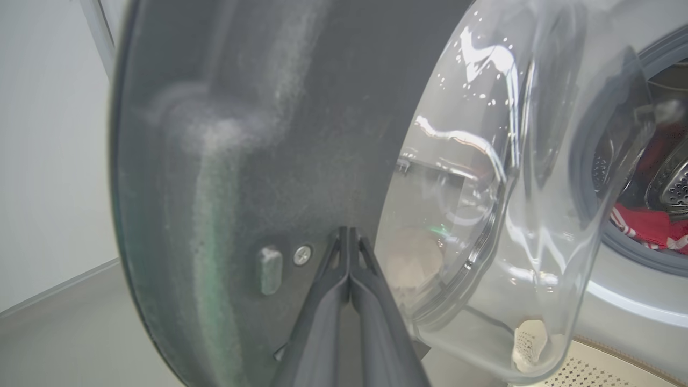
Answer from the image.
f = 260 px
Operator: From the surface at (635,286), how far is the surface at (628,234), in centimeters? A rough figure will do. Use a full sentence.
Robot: Going straight from the surface at (635,286) to the surface at (628,234) covers 8 cm.
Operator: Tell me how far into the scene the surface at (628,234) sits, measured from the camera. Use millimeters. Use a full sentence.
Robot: In camera coordinates, the surface at (628,234) has a depth of 370 mm.
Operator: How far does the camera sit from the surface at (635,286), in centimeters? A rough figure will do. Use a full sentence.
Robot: In this image, the depth of the surface at (635,286) is roughly 37 cm.
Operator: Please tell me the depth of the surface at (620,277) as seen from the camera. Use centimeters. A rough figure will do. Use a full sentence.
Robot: The surface at (620,277) has a depth from the camera of 38 cm.
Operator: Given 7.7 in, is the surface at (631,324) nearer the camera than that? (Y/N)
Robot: N
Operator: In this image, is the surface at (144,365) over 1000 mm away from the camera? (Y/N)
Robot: N
